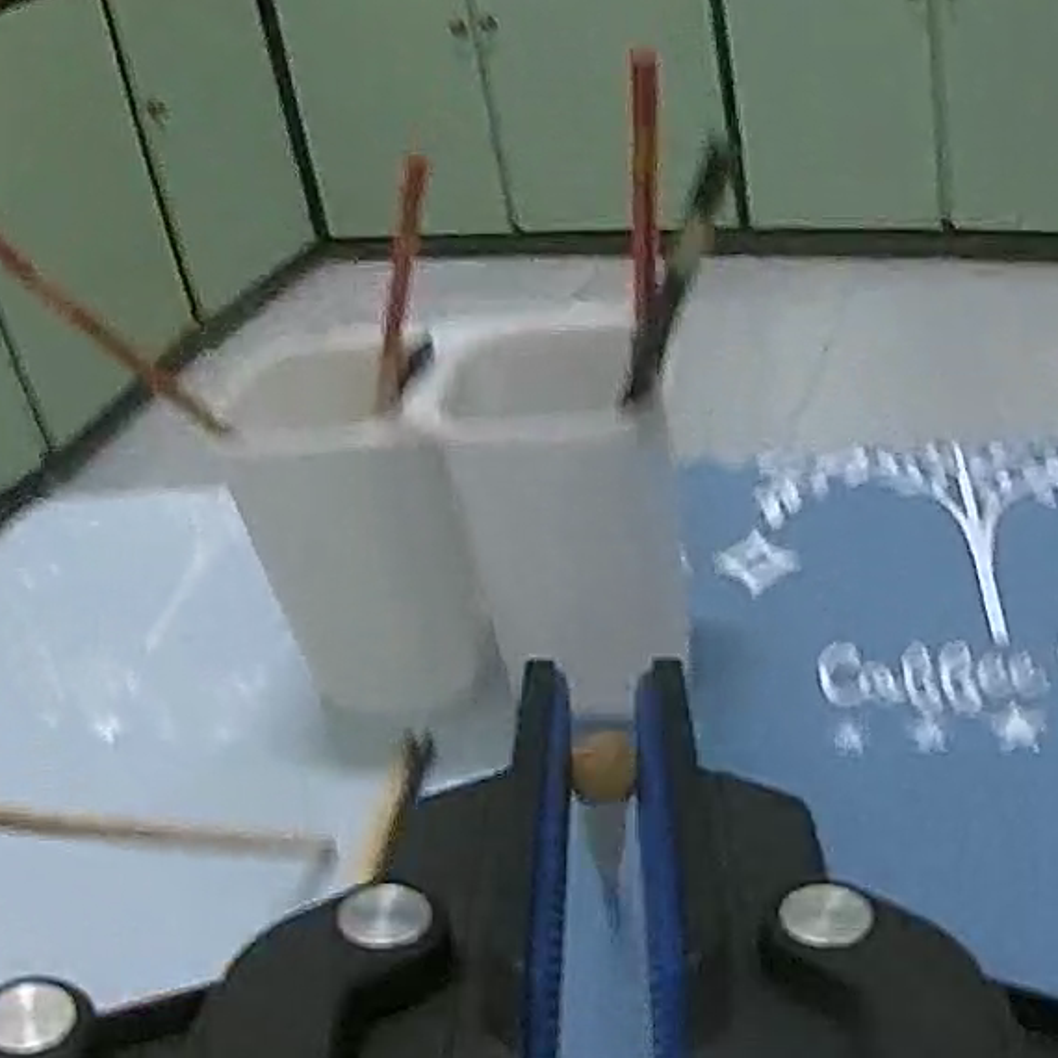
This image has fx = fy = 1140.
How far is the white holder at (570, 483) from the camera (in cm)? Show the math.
Physical span ≈ 6.8 cm
Opposite edges: (472, 552), (677, 487)
Span in the image = √((677 - 472)² + (552 - 487)²) = 215 px
Depth = focal length · physical span / span in the image = 1140 · 6.8 / 215 = 36.1 cm
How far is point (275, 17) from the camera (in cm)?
215.9
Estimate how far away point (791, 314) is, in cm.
182.9
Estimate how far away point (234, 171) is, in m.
2.119
